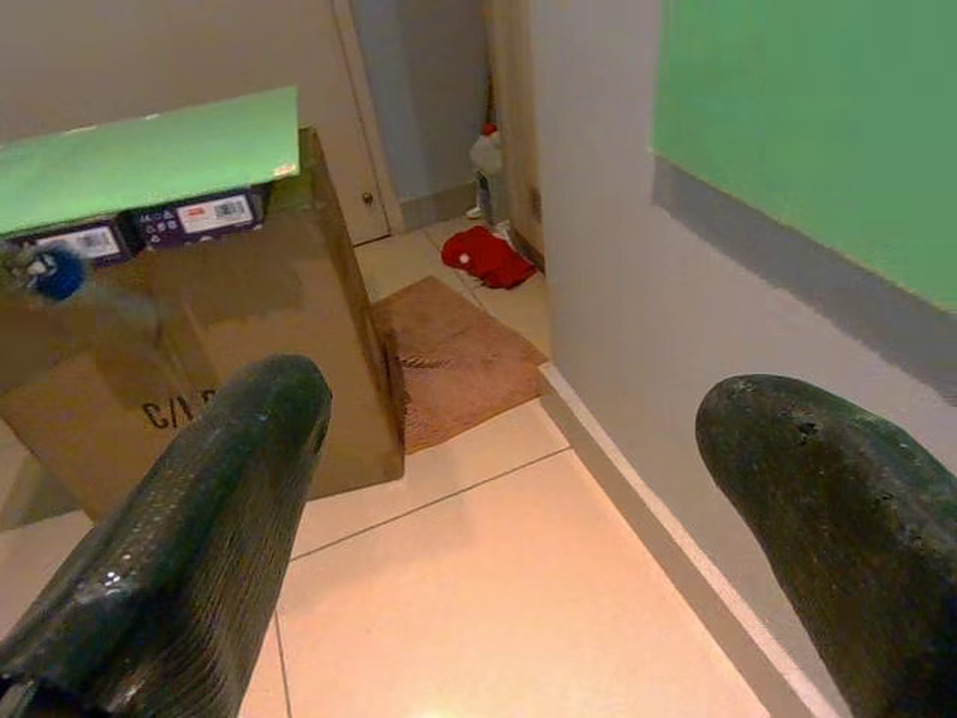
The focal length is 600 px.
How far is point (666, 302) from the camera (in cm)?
62.3
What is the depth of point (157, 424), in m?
0.861
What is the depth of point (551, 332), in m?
0.986
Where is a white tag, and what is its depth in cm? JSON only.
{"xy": [231, 210], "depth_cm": 67.1}
